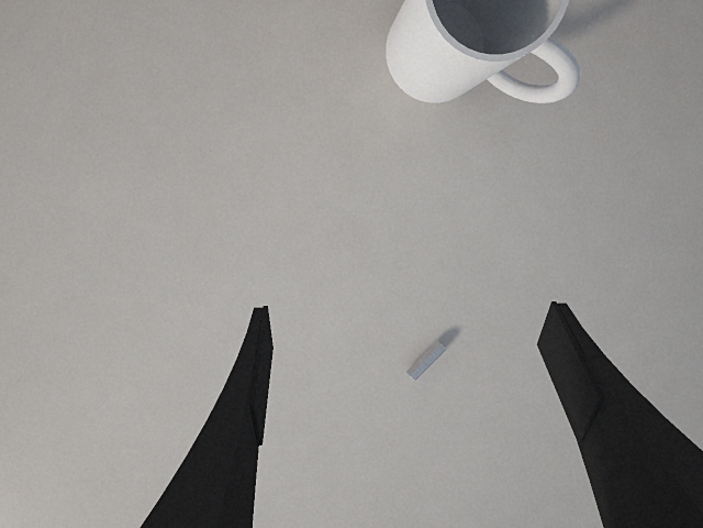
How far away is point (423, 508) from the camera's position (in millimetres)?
383

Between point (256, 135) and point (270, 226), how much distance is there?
0.06 meters

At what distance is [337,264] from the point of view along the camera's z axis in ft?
1.16

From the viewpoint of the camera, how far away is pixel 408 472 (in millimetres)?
378

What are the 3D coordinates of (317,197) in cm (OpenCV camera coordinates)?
(-2.3, -4.5, 34.5)

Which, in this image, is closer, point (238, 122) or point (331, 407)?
point (238, 122)

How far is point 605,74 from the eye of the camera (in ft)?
1.15

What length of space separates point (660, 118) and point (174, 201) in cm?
33.2

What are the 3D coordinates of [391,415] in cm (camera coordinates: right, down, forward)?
(2.8, 10.9, 37.1)

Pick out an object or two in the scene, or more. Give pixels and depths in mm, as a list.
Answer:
- mug (481,30): 334 mm

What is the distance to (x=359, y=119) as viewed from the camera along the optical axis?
340mm

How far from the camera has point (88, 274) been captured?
1.108 feet

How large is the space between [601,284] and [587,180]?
0.07 meters

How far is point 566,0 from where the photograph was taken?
23.4cm

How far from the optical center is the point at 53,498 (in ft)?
1.17

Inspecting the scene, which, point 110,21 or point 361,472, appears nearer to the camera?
point 110,21

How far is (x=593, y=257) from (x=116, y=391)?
0.35 metres
